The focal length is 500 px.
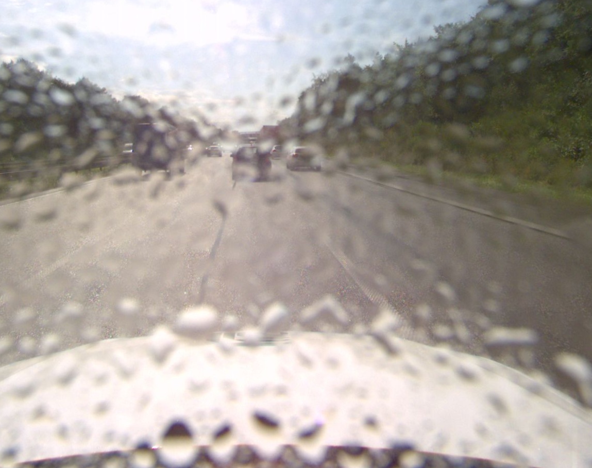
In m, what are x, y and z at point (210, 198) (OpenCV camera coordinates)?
(-2.46, -1.00, 13.97)

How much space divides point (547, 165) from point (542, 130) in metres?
3.61

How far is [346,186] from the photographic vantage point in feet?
58.7

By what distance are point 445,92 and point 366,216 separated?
28.9 meters

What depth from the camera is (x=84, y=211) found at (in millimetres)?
11382

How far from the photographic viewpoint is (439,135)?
35.6 m

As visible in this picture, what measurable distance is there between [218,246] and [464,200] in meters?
8.25

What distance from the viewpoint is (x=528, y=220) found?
1011 cm

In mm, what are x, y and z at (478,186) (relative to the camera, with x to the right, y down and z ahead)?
(6058, -1683, 17673)

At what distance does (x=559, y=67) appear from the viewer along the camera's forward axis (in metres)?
24.8

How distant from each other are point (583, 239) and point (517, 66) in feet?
85.6

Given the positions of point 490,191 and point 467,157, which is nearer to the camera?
point 490,191

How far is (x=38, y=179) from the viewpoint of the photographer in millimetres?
17731

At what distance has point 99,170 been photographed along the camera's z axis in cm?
2459

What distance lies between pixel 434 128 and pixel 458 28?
7442 mm

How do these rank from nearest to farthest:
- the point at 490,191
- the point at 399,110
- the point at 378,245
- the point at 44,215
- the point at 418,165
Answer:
the point at 378,245, the point at 44,215, the point at 490,191, the point at 418,165, the point at 399,110

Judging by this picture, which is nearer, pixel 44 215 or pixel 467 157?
pixel 44 215

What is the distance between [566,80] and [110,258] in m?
24.0

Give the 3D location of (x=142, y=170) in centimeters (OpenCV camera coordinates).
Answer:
(-726, -291, 2275)

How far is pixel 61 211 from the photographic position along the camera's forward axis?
37.4 feet

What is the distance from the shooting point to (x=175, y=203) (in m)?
13.1

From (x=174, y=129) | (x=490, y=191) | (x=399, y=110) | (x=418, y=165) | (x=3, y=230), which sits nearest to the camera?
(x=3, y=230)

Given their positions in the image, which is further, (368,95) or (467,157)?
(368,95)
